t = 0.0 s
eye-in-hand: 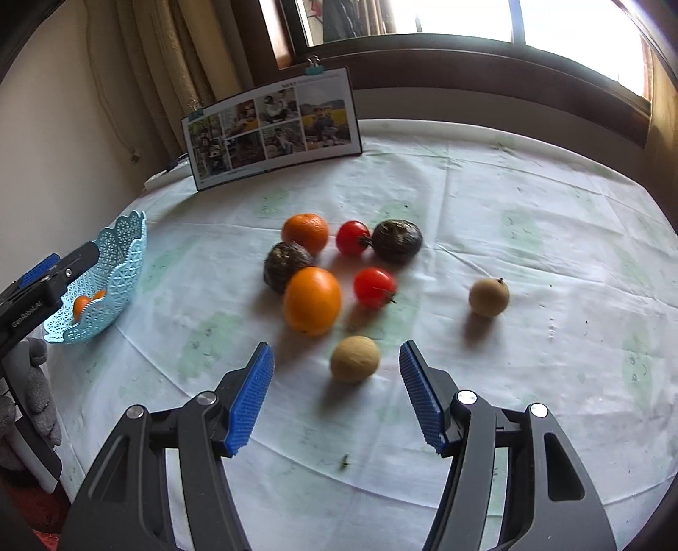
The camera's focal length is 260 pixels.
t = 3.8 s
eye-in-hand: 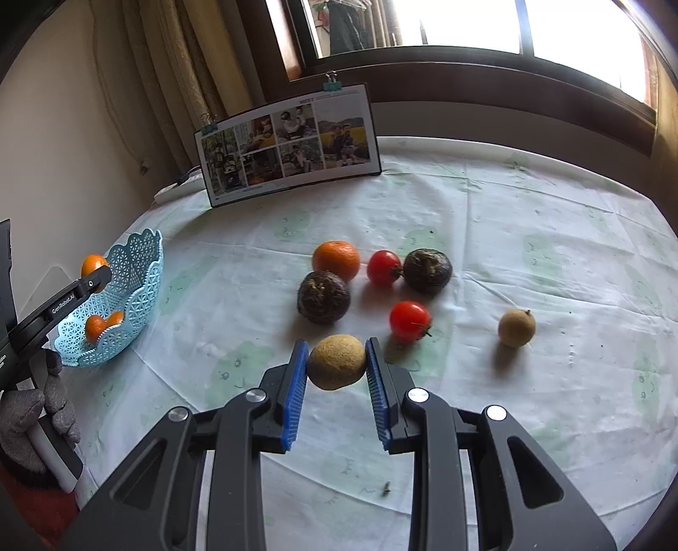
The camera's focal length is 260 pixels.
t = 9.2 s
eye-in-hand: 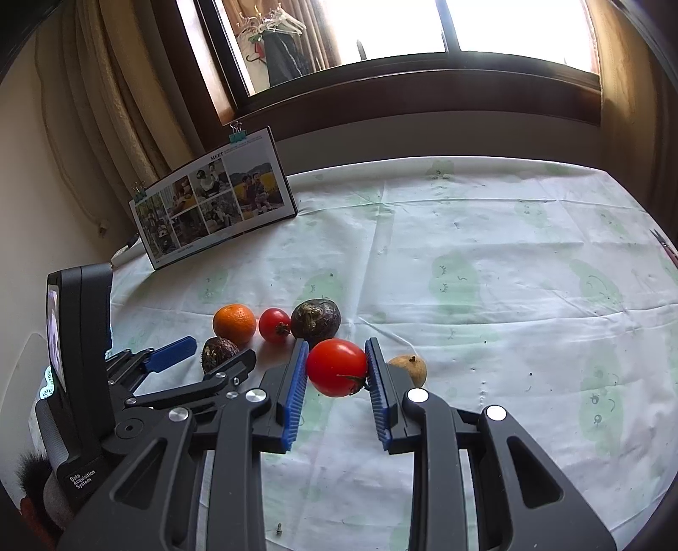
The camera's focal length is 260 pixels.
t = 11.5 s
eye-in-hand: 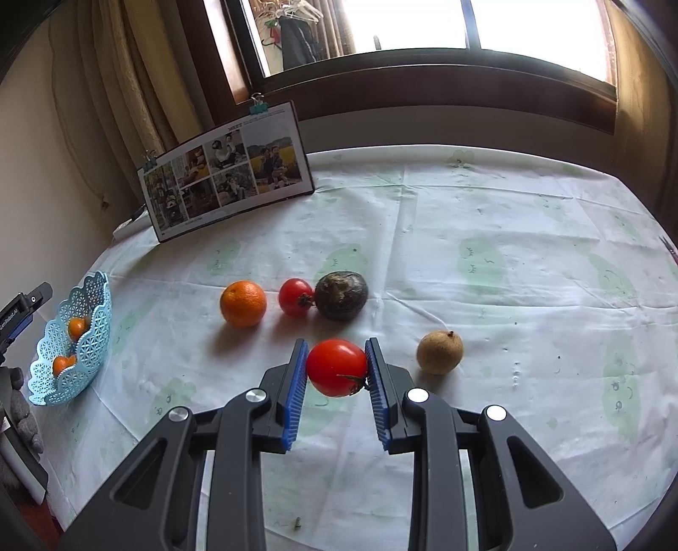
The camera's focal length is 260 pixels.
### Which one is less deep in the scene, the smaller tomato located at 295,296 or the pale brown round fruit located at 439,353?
The pale brown round fruit.

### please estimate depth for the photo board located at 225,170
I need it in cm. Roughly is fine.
34 cm.

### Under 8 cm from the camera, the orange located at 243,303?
No.

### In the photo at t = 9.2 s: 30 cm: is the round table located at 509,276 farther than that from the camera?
No.

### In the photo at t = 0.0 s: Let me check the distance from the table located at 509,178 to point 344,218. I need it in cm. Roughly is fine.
22 cm.

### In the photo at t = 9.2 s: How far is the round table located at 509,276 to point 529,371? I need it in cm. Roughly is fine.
9 cm.

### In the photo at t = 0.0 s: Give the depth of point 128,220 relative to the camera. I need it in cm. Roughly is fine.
28 cm.

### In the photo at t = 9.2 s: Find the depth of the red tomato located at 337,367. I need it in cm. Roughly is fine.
11 cm.

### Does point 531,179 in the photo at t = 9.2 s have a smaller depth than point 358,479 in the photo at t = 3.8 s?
No.

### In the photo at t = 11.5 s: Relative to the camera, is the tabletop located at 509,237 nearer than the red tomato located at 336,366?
No.

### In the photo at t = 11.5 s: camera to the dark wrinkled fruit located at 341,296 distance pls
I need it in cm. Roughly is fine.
18 cm.

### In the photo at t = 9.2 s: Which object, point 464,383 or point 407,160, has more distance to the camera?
Point 407,160.

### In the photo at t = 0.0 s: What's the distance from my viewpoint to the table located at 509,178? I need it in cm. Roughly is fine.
25 cm.

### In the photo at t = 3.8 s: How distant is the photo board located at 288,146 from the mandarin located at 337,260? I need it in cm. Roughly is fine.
25 cm.

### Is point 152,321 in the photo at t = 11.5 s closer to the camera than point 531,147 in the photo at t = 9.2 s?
Yes.

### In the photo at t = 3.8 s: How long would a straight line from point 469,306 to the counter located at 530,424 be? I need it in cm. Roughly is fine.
10 cm.

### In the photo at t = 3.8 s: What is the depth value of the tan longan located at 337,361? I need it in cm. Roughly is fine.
11 cm.

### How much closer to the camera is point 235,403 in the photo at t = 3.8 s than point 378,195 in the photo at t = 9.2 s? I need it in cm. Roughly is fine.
28 cm.

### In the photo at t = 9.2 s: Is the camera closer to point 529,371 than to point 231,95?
Yes.

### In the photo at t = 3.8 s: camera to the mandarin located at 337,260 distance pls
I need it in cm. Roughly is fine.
20 cm.

